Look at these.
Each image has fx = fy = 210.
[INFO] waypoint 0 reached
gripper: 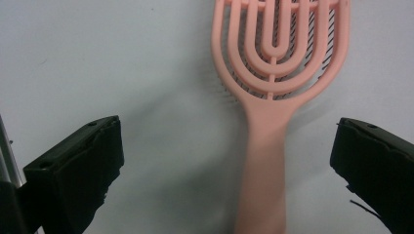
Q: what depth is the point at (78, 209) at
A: 6.3 cm
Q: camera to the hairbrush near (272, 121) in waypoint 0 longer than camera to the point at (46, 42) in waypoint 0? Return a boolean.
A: False
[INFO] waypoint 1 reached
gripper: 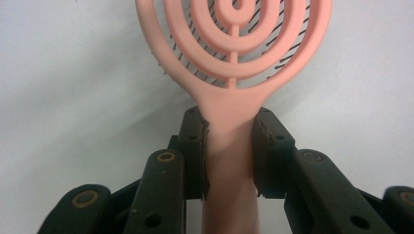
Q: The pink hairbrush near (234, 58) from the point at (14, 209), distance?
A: 15.8 cm
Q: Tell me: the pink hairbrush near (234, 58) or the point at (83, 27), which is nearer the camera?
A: The pink hairbrush near (234, 58)
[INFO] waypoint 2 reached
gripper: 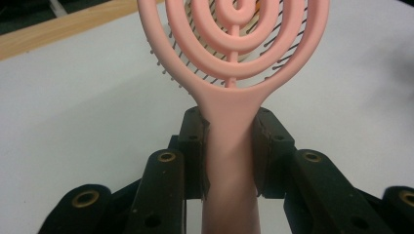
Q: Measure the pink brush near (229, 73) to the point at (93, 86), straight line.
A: 24.5 cm
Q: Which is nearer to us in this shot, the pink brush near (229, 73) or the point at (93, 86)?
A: The pink brush near (229, 73)
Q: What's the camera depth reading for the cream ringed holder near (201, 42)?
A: 7.5 cm
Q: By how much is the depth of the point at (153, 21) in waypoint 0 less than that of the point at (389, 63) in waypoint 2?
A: 15.0 cm
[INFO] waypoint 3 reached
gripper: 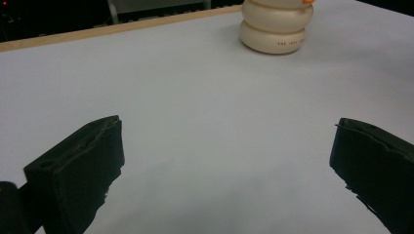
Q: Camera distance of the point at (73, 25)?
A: 150.1 cm
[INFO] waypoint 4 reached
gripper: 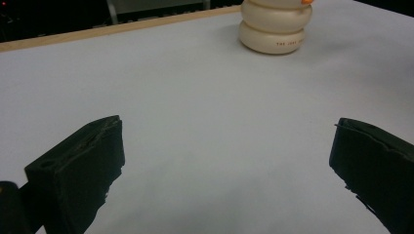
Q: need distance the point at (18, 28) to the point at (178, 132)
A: 178.4 cm
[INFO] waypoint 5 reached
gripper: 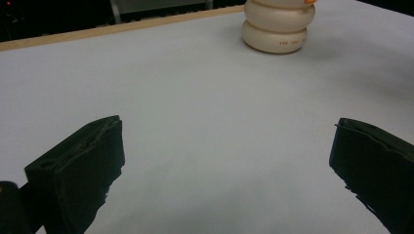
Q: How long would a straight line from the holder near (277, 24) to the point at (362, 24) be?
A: 26.0 cm
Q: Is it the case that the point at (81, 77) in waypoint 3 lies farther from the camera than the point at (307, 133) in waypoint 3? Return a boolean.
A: True
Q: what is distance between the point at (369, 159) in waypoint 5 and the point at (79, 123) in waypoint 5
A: 22.8 cm
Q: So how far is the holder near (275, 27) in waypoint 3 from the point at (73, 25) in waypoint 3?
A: 168.6 cm
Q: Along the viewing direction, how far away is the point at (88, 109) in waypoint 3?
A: 22.3 cm
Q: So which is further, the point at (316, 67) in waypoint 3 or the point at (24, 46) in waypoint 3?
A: The point at (24, 46) in waypoint 3
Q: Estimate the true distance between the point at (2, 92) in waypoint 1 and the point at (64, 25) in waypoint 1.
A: 5.5 cm
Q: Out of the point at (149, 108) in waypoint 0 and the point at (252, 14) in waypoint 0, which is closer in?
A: The point at (252, 14) in waypoint 0
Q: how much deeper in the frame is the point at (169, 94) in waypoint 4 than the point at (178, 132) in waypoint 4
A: 4.3 cm
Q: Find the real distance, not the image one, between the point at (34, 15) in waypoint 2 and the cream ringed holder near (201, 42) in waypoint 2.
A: 180.2 cm
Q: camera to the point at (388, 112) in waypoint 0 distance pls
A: 13.5 cm
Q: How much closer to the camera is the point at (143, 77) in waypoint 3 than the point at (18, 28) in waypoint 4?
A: 111.1 cm
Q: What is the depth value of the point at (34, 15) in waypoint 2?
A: 135.3 cm
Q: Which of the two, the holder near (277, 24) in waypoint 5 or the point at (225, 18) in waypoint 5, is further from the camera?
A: The point at (225, 18) in waypoint 5
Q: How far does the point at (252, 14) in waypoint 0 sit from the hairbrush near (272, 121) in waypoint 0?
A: 6.2 cm
